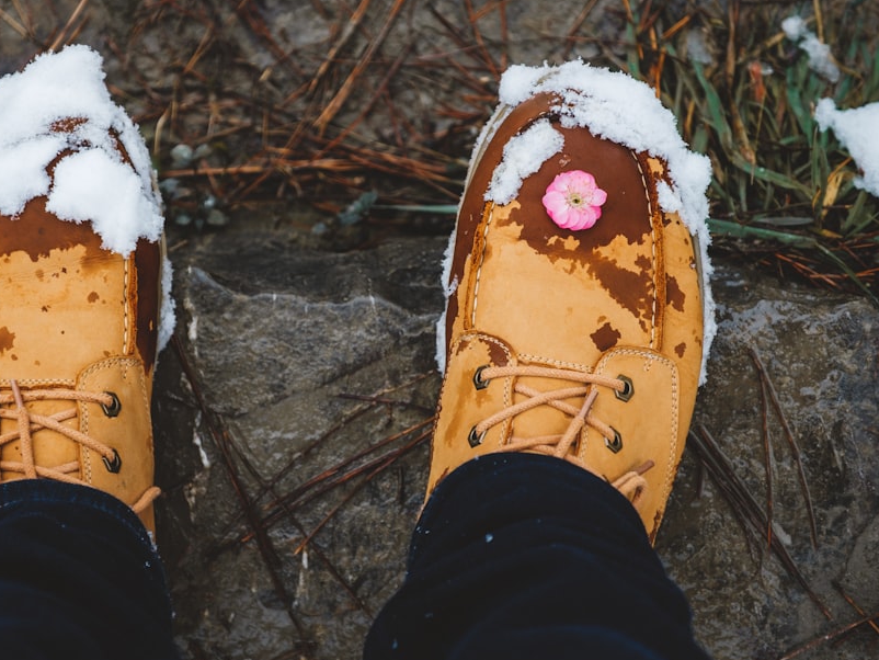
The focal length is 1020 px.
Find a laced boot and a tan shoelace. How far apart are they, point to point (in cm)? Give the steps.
Laced boot: pixel (40, 295), depth ≈ 43.9 cm
Tan shoelace: pixel (22, 433), depth ≈ 41.9 cm
Gap across the image ≈ 5.6 cm
Depth gap = 43.9 − 41.9 = 2.0 cm
Distance = √(gap across the image² + depth gap²) = √(5.6² + 2.0²) = 5.9 cm
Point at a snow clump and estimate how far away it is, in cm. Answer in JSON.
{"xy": [77, 179], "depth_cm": 43.7}
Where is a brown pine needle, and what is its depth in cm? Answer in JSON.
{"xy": [384, 33], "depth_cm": 49.3}
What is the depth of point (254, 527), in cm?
44.9
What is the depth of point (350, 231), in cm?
49.4
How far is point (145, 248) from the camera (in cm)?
44.5
